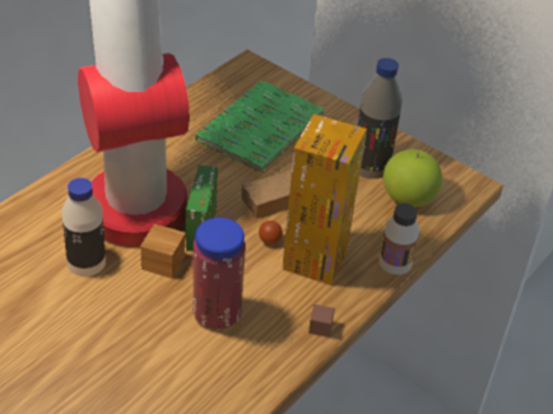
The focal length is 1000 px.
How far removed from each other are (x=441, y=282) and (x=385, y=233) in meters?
0.732

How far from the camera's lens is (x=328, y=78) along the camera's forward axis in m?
1.924

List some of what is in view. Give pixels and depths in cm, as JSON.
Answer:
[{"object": "jar", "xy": [218, 273], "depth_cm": 118.1}, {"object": "bottle", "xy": [399, 240], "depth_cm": 130.1}, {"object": "box", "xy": [323, 198], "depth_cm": 122.7}]

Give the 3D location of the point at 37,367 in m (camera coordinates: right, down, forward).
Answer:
(-0.283, 0.190, 1.197)

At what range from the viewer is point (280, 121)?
1.547m

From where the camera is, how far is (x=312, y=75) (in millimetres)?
1948

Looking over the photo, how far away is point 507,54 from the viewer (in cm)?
162.6

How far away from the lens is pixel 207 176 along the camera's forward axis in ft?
4.417

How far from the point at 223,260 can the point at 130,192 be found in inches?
8.31

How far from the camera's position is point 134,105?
1213 millimetres

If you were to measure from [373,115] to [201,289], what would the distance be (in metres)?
0.374

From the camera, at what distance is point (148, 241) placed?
1.298 meters

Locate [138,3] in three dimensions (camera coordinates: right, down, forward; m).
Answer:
(-0.160, -0.236, 1.150)

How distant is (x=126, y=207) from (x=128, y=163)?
78 millimetres

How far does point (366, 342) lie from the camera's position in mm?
2284
